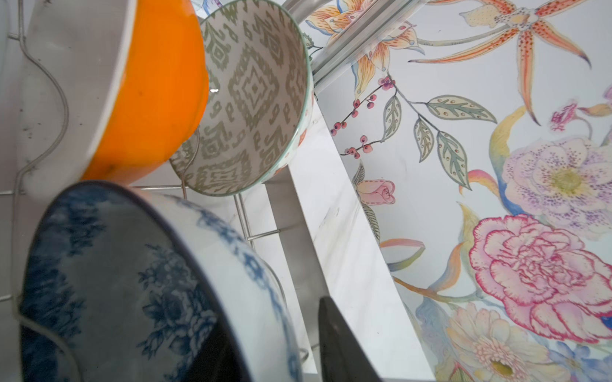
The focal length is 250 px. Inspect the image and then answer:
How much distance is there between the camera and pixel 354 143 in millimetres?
498

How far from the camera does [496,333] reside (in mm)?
408

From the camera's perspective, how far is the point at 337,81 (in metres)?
0.500

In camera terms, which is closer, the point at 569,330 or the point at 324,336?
the point at 324,336

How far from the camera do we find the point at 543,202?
35.9cm

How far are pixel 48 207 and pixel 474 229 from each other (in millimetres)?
472

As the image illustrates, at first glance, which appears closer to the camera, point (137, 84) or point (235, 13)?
point (137, 84)

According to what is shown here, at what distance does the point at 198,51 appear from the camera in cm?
9.4

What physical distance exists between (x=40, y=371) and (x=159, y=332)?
0.041 metres

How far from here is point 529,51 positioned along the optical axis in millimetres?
343

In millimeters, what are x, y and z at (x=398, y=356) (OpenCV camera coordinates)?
(113, 191, 340)

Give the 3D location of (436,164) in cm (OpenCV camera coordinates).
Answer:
(20.6, -4.1, 42.1)

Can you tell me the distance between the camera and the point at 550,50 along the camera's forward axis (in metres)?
0.332

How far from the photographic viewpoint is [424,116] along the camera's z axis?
421 millimetres

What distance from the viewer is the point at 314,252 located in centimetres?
18.5

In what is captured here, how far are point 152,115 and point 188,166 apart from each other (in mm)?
87

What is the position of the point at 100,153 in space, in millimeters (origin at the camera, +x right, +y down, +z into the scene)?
(-65, -11, 71)

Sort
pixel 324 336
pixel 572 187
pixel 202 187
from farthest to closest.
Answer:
1. pixel 572 187
2. pixel 202 187
3. pixel 324 336

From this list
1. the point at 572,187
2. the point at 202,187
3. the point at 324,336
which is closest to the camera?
the point at 324,336

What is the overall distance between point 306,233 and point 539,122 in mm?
358

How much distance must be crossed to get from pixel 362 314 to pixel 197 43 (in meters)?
0.313

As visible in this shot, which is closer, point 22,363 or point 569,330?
point 22,363

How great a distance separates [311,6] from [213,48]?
8.2 centimetres
